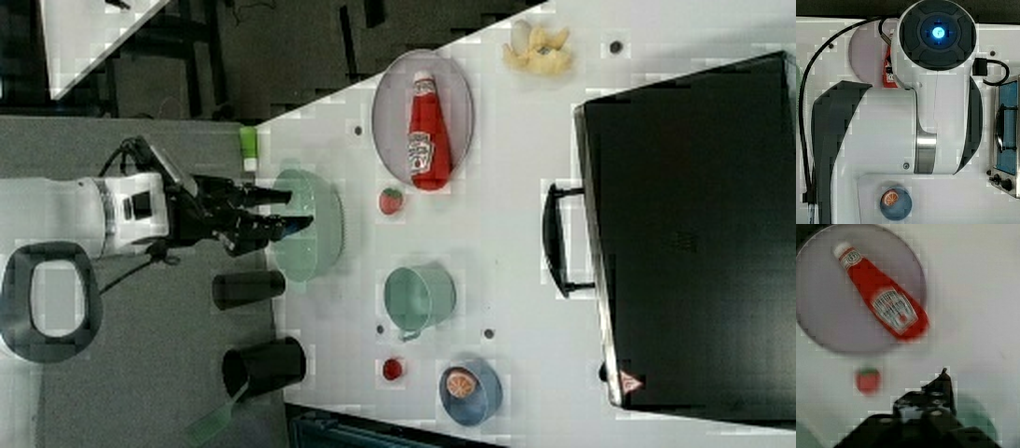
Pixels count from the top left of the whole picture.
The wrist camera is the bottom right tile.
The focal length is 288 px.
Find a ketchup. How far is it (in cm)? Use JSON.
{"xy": [883, 305], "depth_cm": 47.8}
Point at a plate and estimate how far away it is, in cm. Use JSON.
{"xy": [827, 308], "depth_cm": 50.4}
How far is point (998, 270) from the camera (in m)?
0.526
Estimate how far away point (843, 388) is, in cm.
52.4
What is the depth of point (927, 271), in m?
0.516
